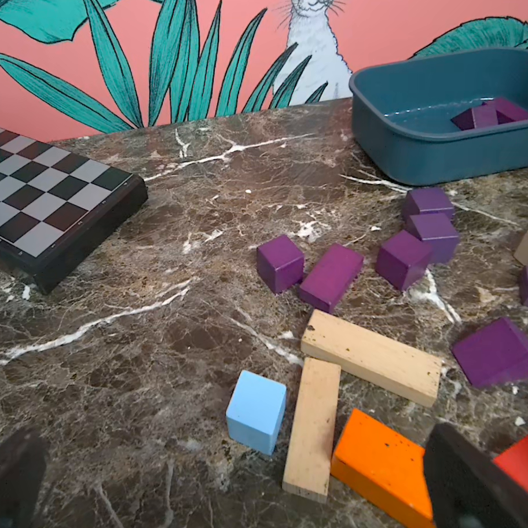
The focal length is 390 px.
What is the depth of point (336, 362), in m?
0.270
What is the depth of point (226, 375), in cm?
27.6
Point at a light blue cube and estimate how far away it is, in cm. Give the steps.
Pixel: (256, 410)
Edges: (229, 403), (282, 422)
Span in the image = √((282 − 229)² + (422 − 403)²) = 56 px
Real span ≈ 3.2 cm
Distance from the camera = focal length × real span ÷ span in the image = 390 × 3.2 ÷ 56 = 22.3 cm
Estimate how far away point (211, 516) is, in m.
0.217
